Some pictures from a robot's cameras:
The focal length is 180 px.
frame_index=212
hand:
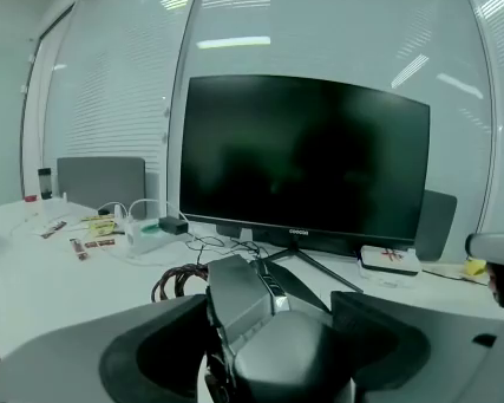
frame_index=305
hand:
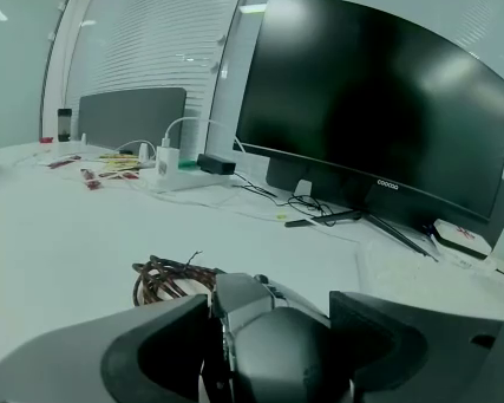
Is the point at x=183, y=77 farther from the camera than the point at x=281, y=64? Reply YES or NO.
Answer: YES
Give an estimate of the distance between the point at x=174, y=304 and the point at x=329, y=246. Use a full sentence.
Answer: The segment joining the point at x=174, y=304 and the point at x=329, y=246 has a length of 23.7 centimetres.
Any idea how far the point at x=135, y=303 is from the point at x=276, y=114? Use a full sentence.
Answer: distance from the point at x=135, y=303 to the point at x=276, y=114 is roughly 33.8 centimetres
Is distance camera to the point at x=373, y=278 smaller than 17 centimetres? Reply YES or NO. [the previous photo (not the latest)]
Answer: NO
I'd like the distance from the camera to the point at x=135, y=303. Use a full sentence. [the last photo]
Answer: The z-distance from the camera to the point at x=135, y=303 is 12.5 centimetres.
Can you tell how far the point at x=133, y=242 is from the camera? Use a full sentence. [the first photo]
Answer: From where the picture was taken, the point at x=133, y=242 is about 41.7 centimetres away.
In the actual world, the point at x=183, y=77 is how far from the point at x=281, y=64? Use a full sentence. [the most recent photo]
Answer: Measured in 3D, the distance from the point at x=183, y=77 to the point at x=281, y=64 is 40.5 centimetres.
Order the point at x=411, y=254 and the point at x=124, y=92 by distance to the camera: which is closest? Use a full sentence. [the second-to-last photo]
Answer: Depth-wise, of the point at x=411, y=254 and the point at x=124, y=92, the nearer is the point at x=411, y=254.
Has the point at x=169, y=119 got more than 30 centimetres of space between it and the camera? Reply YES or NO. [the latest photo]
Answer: YES
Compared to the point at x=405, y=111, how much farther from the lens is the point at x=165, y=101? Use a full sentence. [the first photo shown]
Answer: The distance from the camera to the point at x=165, y=101 exceeds that to the point at x=405, y=111 by 26.8 centimetres.
